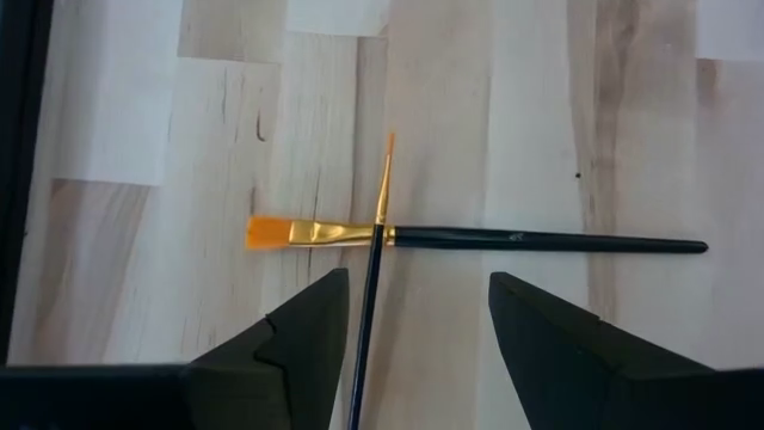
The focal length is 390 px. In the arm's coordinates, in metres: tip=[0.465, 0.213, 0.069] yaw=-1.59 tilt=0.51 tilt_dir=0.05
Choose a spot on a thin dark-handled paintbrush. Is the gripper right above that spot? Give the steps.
Thin dark-handled paintbrush: pixel (377, 231)
Going straight down, the gripper lands at: (415, 284)
Gap right in the image ≈ -0.014 m
Gap up in the image ≈ 0.020 m
Image right, in the arm's axes = (cos(yaw), sin(yaw)) = (cos(-1.59), sin(-1.59)) = (-0.019, -1.000)
Image up, in the arm's axes = (-sin(yaw), cos(yaw)) = (1.000, -0.019)
Move = gap right × image right + gap up × image up = -0.014 × (-0.019, -1.000) + 0.020 × (1.000, -0.019) = (0.020, 0.014) m
Target = tip + move = (0.465, 0.213) + (0.020, 0.014) = (0.485, 0.227) m
Length of the move = √(0.020² + 0.014²) = 0.024 m
Lined up (within 0.02 m)? 0.024 ≥ 0.02, so no
